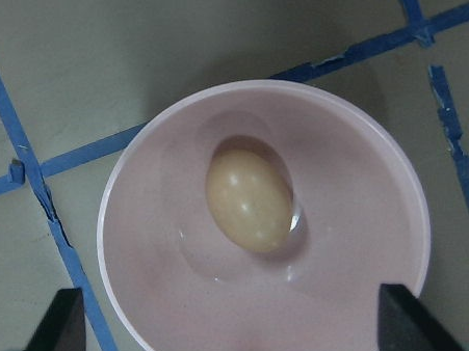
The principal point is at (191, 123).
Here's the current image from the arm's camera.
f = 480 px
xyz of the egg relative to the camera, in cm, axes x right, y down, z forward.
(2.9, 3.8, 24.7)

